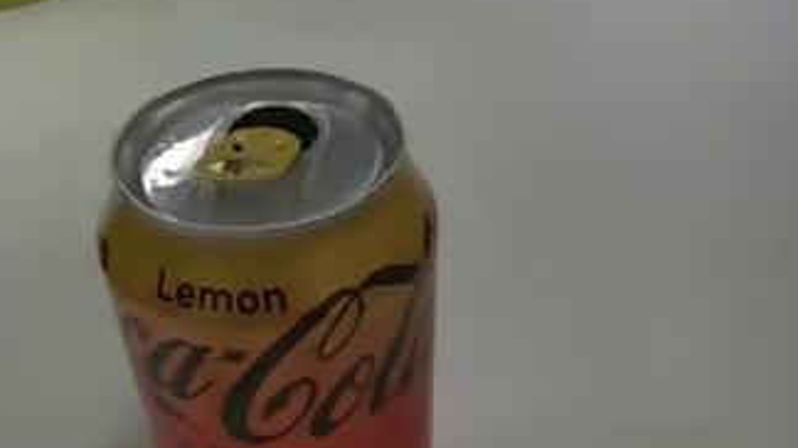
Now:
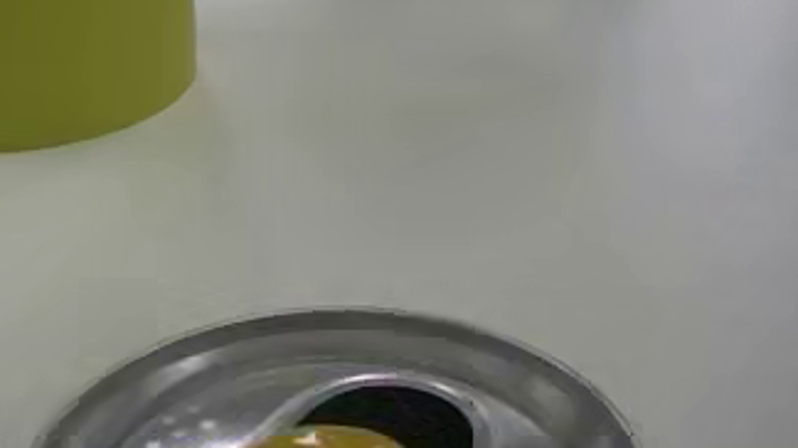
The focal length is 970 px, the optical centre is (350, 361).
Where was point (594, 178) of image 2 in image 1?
[469, 4]
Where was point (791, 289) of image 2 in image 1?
[614, 76]
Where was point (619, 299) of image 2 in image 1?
[485, 92]
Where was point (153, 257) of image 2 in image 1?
[123, 85]
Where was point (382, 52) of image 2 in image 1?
out of view
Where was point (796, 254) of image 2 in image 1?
[620, 52]
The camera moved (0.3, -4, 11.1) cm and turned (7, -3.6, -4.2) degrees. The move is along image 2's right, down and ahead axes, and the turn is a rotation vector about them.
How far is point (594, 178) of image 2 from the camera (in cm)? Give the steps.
In image 1: (469, 4)
Lens distortion: small
Without the rotation = (469, 4) rotated by (-7, 3.6, 4.2) degrees = (547, 142)
Shift in x = 547 - 594 = -47 px
Pixels from centre = 547 - 350 = 197 px
Depth = (focal length * move right - pixels from centre * move ahead) / shift = (970 * 0.3 - 197 * 11.1) / (-47) = (291 - 2186.7) / (-47) = -1895.7 / (-47) = 40.3 cm
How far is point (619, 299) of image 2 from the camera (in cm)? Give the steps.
In image 1: (485, 92)
Lens distortion: small
Without the rotation = (485, 92) rotated by (-7, 3.6, 4.2) degrees = (558, 226)
Shift in y = 226 - 299 = -73 px
Pixels from centre = 226 - 361 = -135 px
Depth = (focal length * move down - pixels from centre * move ahead) / shift = (970 * (-4) - (-135) * 11.1) / (-73) = (-3880 - (-1498.5)) / (-73) = -2381.5 / (-73) = 32.6 cm
